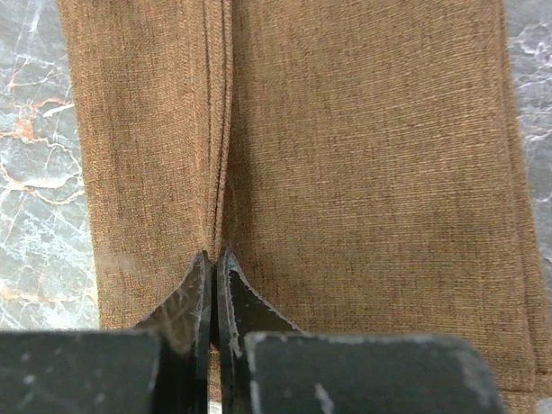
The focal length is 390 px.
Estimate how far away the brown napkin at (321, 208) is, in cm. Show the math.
Actual size ~ 17.3 cm
Endpoints: (90, 208), (530, 208)
Apparent size = 530 - 90 = 440 px
Distance from the camera = focal length * actual size / apparent size = 390 * 17.3 / 440 = 15.3 cm
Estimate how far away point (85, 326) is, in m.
0.18
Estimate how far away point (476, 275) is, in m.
0.14
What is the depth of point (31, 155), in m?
0.19
